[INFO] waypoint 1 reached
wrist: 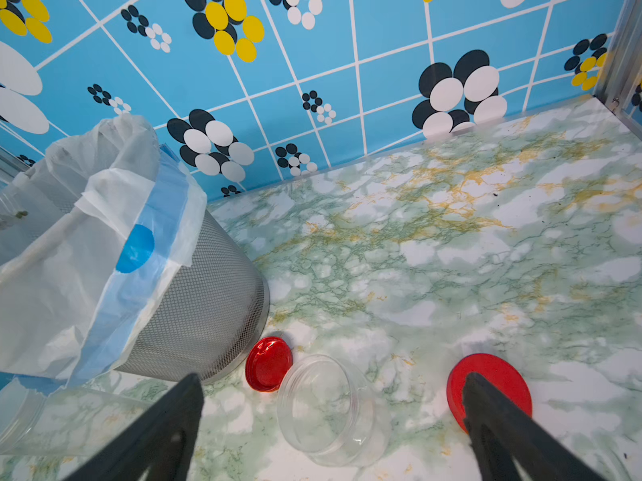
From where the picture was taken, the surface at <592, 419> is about 232 mm away.
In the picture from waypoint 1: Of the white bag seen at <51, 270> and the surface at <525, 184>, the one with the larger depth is the surface at <525, 184>.
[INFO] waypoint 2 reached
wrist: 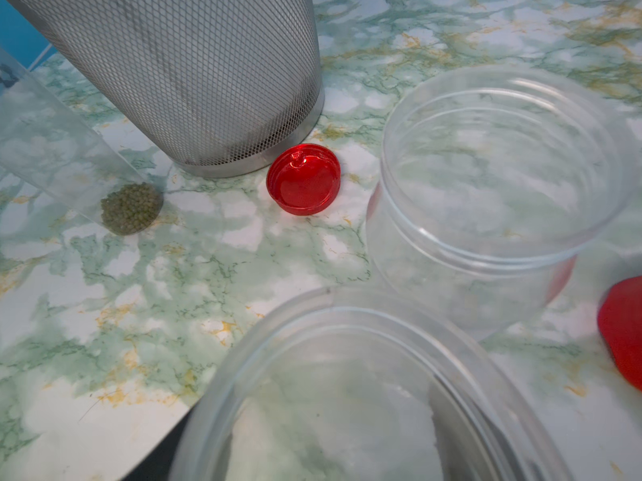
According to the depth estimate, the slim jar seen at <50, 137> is 181 mm from the camera.
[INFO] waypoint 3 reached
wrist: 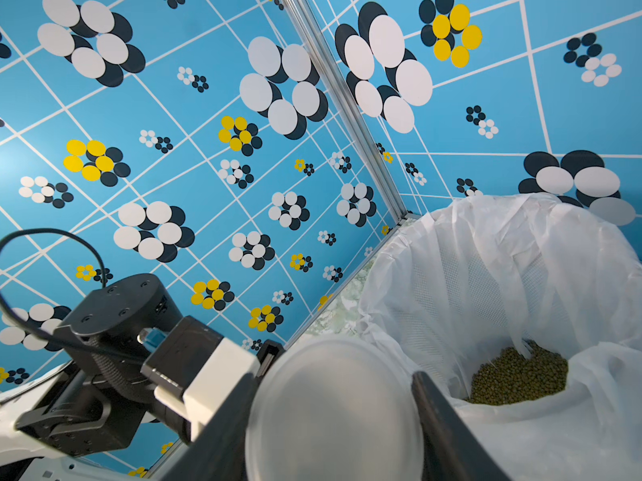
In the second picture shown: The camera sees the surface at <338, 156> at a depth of 256 mm.
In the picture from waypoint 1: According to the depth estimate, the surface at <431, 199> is 429 mm from the camera.
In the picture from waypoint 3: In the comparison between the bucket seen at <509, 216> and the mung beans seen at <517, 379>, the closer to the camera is the bucket.
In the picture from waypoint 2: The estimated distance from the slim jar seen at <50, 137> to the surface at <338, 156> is 212 mm.
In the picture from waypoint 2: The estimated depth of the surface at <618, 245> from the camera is 177 mm.
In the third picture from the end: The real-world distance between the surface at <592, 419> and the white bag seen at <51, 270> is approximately 444 mm.
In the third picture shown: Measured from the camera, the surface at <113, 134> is 529 mm away.
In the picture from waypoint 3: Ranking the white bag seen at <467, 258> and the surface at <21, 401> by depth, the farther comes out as the white bag seen at <467, 258>.
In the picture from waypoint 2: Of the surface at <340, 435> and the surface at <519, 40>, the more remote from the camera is the surface at <519, 40>.
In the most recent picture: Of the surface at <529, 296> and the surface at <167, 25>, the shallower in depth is the surface at <529, 296>.
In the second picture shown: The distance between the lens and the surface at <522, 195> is 205 mm.
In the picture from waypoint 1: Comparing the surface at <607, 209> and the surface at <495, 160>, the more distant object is the surface at <495, 160>.
